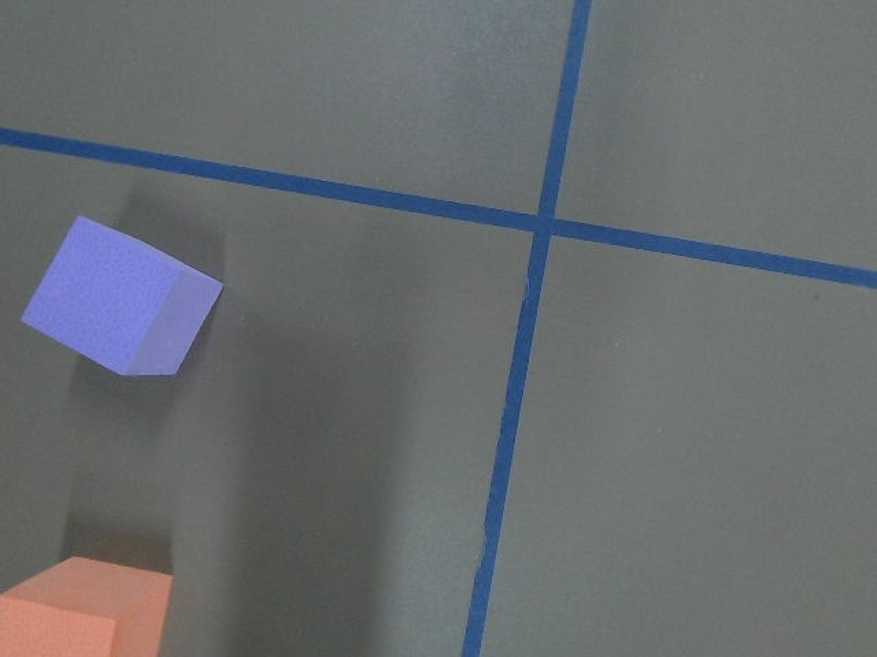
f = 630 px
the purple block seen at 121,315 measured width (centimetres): 8.2
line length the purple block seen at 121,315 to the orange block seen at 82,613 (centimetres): 14.7
